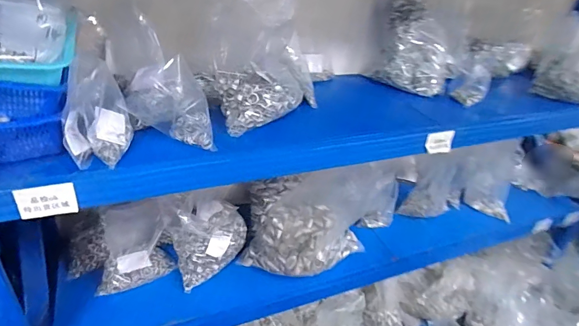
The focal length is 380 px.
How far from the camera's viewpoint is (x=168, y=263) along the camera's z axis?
3.386 feet

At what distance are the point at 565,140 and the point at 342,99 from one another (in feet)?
4.627

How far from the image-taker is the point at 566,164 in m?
1.643

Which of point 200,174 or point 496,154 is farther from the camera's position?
point 496,154

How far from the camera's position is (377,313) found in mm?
1405

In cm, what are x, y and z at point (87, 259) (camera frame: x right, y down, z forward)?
(-52.9, 25.1, 99.3)

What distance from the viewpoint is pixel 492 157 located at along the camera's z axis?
1.516 meters

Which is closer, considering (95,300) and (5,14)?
(5,14)

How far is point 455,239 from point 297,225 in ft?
2.291

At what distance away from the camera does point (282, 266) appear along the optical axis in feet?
3.332

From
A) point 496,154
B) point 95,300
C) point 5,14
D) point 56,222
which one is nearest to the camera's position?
point 5,14

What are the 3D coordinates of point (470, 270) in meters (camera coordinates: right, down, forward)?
(0.759, 0.451, 1.568)

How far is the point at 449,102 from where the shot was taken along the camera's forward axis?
1137mm

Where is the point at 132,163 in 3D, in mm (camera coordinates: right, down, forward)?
(-274, 0, 662)

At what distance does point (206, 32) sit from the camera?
2.954ft

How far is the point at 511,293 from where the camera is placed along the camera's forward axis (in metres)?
1.578

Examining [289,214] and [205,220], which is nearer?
[205,220]

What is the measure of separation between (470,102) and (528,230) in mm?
691

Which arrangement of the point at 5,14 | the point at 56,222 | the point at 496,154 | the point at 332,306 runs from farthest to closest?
the point at 496,154, the point at 332,306, the point at 56,222, the point at 5,14

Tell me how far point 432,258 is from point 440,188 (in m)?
0.252

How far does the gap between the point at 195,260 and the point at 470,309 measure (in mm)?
1228

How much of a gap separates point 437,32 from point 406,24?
0.567 ft

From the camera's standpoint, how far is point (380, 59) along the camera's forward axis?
1.137 metres
